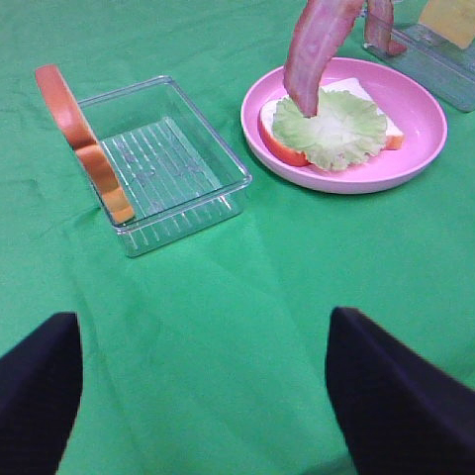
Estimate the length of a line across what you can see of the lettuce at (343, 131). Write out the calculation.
True span: about 11.4 cm
Edges: (272, 126), (385, 134)
Span in pixels = sqrt((385 - 272)^2 + (134 - 126)^2) = 113 px
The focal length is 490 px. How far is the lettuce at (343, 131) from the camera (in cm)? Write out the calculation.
Distance = focal length * true span / span in pixels = 490 * 11.4 / 113 = 49.4 cm
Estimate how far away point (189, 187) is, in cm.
49.7
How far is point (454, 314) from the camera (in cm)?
39.6
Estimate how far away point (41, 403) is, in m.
0.093
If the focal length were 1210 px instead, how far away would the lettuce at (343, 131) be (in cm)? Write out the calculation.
Distance = focal length * true span / span in pixels = 1210 * 11.4 / 113 = 122.1 cm
